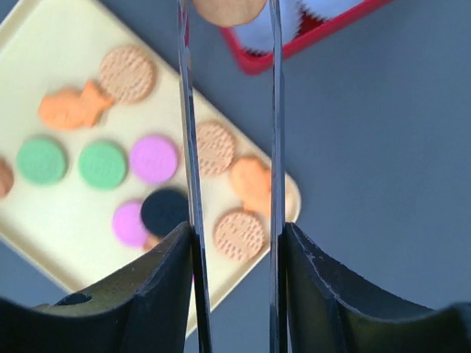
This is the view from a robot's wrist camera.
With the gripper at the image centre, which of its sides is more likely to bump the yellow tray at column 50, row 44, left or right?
left

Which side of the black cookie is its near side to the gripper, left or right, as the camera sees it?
right

